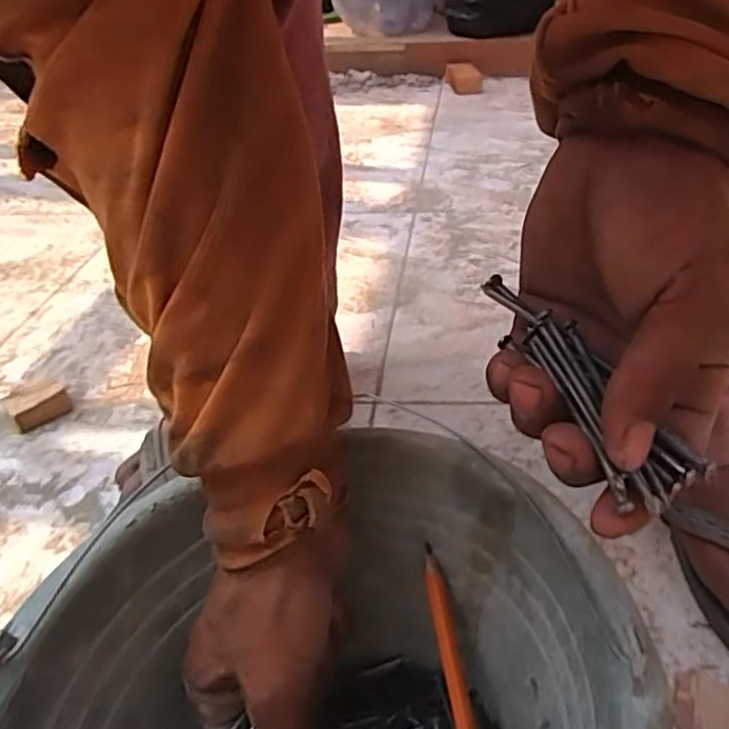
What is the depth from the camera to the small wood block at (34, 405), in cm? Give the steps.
Edge pixels: (10, 417), (68, 391)
Physical size parallel to the image plane ≈ 5.6 cm
Size in the image = √((68 - 10)² + (417 - 391)²) = 64 px
Focal length ≈ 670 px
Depth = focal length × physical size / size in the image = 670 × 5.6 / 64 = 58.6 cm
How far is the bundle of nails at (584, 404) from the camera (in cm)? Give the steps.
Edge pixels: (481, 287), (679, 493)
Physical size parallel to the image plane ≈ 9.9 cm
Size in the image = √((679 - 481)² + (493 - 287)²) = 286 px
Depth = focal length × physical size / size in the image = 670 × 9.9 / 286 = 23.2 cm
